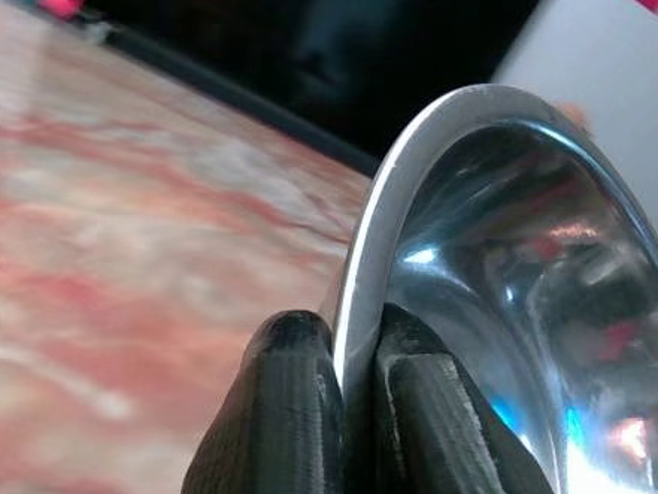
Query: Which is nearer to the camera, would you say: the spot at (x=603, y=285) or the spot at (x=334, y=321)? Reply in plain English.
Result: Looks like the spot at (x=334, y=321).
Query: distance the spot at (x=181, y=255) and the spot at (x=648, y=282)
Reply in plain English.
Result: approx 30.0 cm
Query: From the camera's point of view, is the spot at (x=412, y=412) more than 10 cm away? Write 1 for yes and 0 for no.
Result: 0
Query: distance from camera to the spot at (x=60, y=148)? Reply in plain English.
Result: It's 46.5 cm away.
